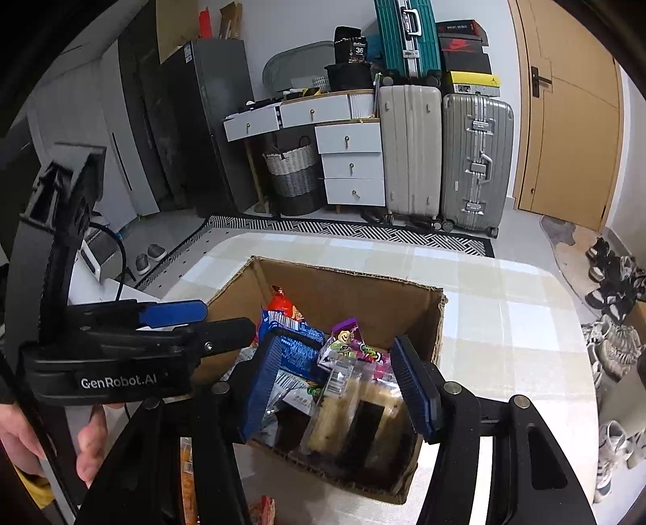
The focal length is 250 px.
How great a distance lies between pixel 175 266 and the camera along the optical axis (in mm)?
1624

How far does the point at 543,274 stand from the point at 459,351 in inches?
10.89

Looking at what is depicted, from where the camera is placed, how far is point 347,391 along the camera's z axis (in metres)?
0.19

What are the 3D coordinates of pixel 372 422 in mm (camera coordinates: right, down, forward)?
(29, 111, 169)

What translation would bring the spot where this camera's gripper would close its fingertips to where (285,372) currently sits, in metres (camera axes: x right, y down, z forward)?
(-0.049, 0.054, 0.096)

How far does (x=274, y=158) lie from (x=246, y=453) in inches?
70.30

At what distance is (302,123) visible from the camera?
1.39 m

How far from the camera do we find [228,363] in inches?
9.84

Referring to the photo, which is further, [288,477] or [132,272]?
[132,272]

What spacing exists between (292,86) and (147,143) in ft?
6.06

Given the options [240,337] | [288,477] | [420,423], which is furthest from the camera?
[288,477]

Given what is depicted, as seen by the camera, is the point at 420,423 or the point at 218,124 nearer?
the point at 420,423

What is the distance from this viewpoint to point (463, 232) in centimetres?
149.9

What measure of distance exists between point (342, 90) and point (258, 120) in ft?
2.09

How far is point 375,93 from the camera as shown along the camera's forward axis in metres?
1.13

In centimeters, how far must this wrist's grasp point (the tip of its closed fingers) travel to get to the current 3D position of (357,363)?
8.6

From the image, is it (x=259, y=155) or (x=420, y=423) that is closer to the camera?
(x=420, y=423)

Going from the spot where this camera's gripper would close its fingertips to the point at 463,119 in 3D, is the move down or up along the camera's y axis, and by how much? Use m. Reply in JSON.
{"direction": "up", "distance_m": 0.912}

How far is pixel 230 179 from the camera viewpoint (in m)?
1.85

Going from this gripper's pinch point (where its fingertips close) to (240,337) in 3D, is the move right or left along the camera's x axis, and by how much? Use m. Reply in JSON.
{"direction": "left", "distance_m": 0.063}

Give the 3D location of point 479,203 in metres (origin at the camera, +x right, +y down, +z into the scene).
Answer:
(0.893, -0.472, 1.302)

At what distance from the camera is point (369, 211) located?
1723 millimetres

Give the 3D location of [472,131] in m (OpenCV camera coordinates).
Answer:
(0.754, -0.820, 1.030)

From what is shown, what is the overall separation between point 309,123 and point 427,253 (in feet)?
4.51

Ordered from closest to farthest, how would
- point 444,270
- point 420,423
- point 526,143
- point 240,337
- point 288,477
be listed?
point 420,423 < point 240,337 < point 288,477 < point 444,270 < point 526,143

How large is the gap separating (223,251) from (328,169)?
124.4 cm

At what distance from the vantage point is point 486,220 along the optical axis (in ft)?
4.43
